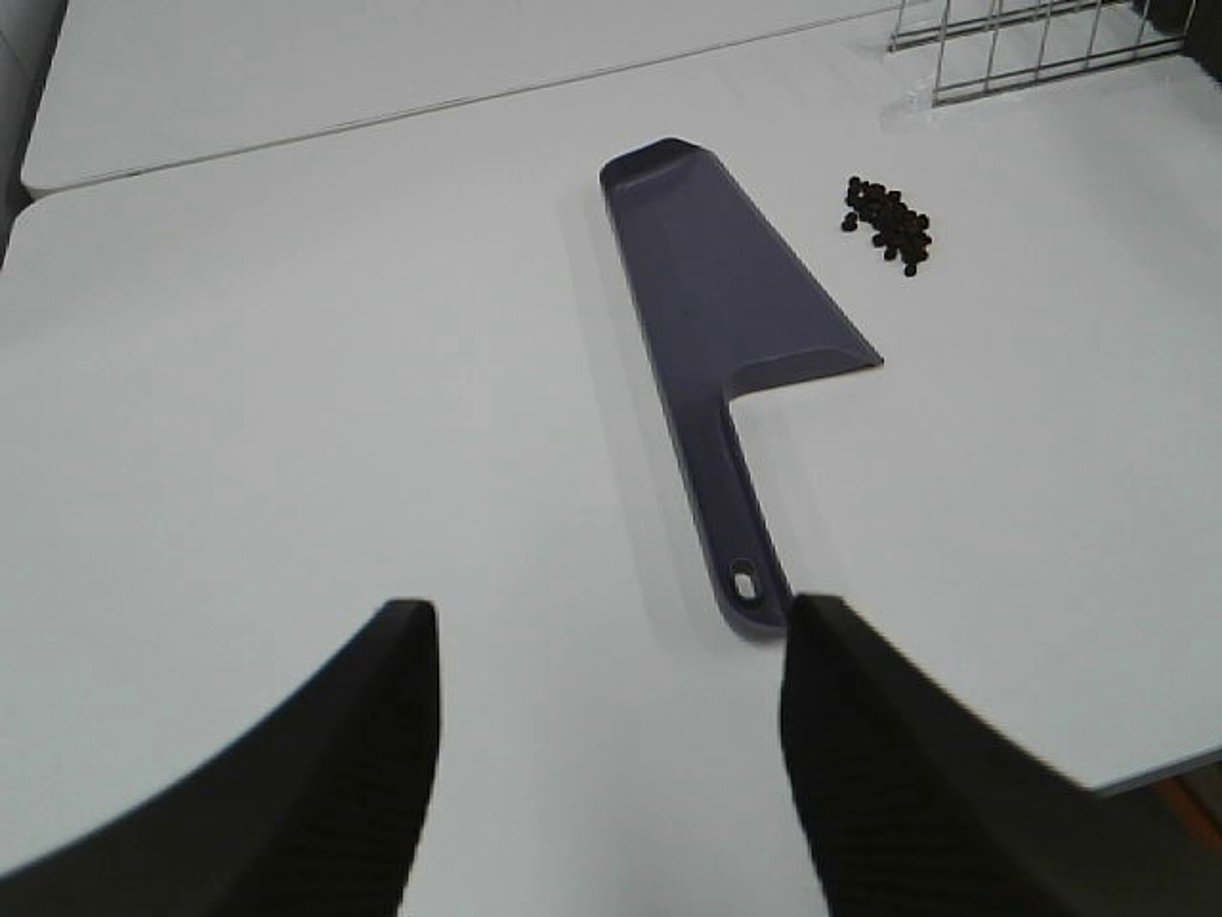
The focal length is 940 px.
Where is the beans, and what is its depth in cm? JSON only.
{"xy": [888, 222], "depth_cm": 56.5}
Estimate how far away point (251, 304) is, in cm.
57.7
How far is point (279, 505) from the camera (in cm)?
47.2
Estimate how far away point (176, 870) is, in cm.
6.4
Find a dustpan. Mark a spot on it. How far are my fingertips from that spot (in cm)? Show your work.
Where the fingertips would meet: pixel (607, 664), depth ≈ 12.1 cm
Dustpan: pixel (718, 306), depth ≈ 53.1 cm
Ahead = object depth - fingertip depth = 53.1 - 12.1 = 41.0 cm
Right of the fingertips ≈ 6.3 cm
Down from the fingertips ≈ -9.4 cm
Straight-line distance = sqrt(ahead^2 + right^2 + down^2) = sqrt(41.0^2 + 6.3^2 + (-9.4)^2) = 42.5 cm
